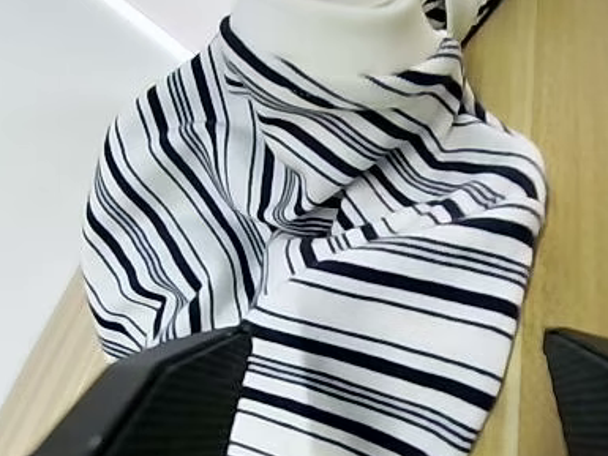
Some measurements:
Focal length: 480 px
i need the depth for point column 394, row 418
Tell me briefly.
Point column 394, row 418 is at a depth of 121 millimeters.
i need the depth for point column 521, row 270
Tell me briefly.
Point column 521, row 270 is at a depth of 118 millimeters.
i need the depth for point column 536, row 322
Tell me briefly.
Point column 536, row 322 is at a depth of 112 millimeters.
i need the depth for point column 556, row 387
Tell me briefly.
Point column 556, row 387 is at a depth of 83 millimeters.
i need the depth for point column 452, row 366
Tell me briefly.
Point column 452, row 366 is at a depth of 118 millimeters.
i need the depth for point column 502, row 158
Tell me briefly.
Point column 502, row 158 is at a depth of 138 millimeters.
